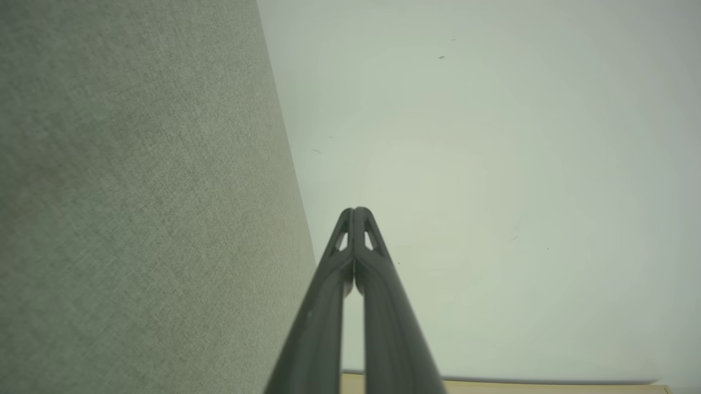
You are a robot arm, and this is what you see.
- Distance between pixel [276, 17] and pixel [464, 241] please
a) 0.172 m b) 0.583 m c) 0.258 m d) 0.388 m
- b
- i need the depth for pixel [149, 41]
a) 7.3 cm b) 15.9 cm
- b
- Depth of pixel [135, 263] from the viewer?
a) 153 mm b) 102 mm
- a
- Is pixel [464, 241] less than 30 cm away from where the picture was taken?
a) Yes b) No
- b
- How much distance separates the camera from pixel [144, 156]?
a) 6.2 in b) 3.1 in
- a
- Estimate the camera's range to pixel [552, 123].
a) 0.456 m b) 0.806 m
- a
